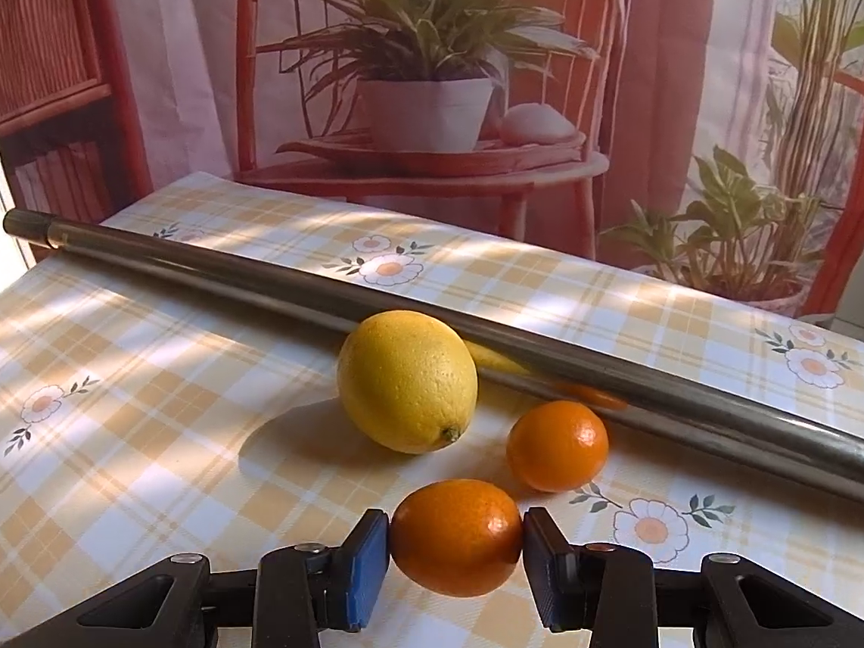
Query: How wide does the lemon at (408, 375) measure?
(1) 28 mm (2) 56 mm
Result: 2
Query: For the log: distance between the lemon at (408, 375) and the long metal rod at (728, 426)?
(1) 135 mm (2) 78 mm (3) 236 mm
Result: 1
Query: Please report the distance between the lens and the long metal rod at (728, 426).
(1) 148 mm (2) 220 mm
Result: 2
